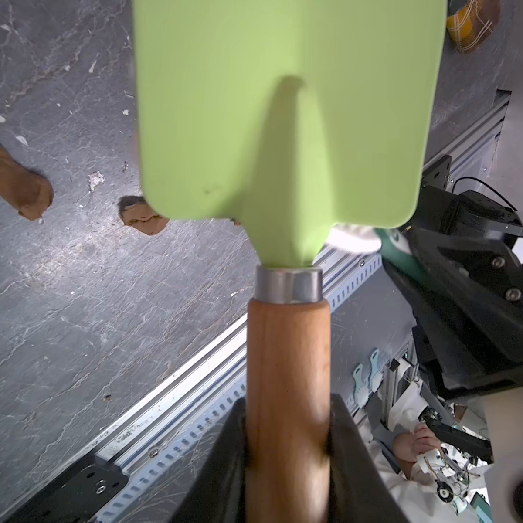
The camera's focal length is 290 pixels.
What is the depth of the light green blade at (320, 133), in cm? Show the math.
Real span ≈ 6.9 cm
Edges: (139, 133), (426, 133)
Span in pixels = 426 − 139 = 287 px
Distance from the camera = focal length × real span / span in pixels = 290 × 6.9 / 287 = 7.0 cm
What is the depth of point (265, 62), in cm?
6.5
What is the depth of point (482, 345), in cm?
15.1
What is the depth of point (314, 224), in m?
0.073
